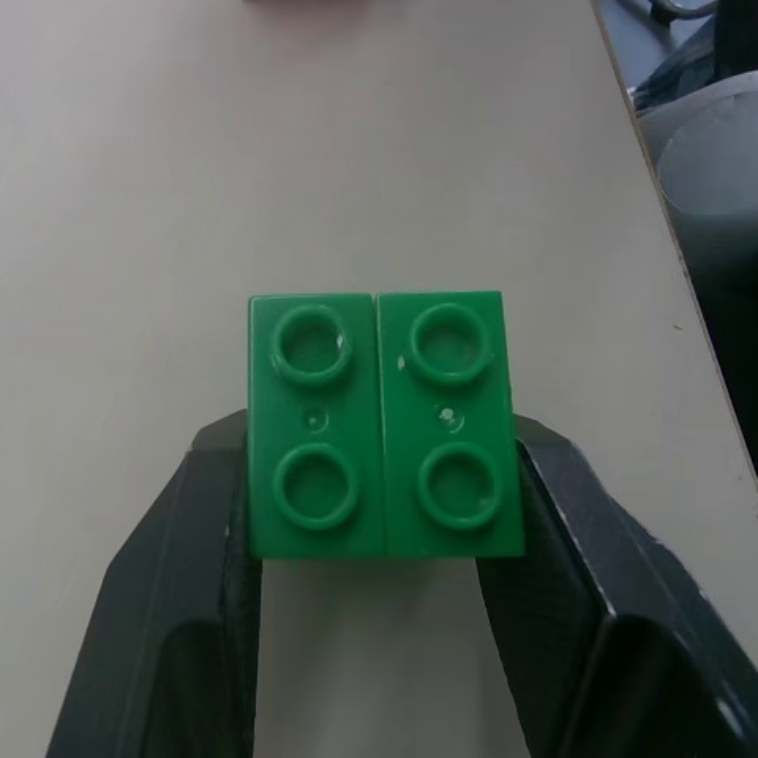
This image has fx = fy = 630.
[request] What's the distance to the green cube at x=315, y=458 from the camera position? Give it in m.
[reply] 0.077m
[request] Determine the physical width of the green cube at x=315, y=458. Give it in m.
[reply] 0.017m
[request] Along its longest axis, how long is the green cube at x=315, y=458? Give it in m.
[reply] 0.033m
